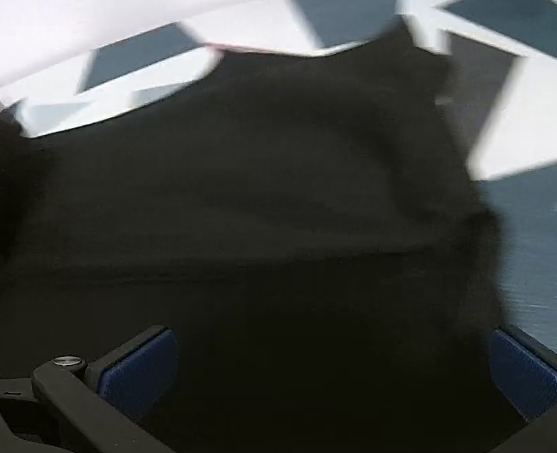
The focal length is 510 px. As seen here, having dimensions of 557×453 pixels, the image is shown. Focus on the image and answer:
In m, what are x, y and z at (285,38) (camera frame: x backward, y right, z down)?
(-0.372, 0.003, -0.141)

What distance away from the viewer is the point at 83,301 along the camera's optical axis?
0.222 metres

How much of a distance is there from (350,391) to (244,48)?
0.277 metres

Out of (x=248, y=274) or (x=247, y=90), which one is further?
(x=247, y=90)

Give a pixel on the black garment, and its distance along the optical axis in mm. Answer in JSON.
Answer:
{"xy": [234, 168], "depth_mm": 251}

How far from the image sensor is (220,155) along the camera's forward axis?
10.22 inches

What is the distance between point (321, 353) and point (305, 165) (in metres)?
0.092

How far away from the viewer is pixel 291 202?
0.231m

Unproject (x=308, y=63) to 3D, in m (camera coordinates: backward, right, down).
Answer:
(-0.296, 0.017, -0.096)

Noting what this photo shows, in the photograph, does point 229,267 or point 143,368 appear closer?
point 143,368

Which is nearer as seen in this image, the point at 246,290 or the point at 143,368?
the point at 143,368

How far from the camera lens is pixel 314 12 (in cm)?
39.3

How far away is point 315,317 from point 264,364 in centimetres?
2.8

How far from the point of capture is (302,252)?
21.5 cm

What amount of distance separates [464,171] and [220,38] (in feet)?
0.828

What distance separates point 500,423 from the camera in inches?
5.72

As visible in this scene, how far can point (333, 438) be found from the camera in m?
0.170

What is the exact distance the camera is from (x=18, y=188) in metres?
0.280
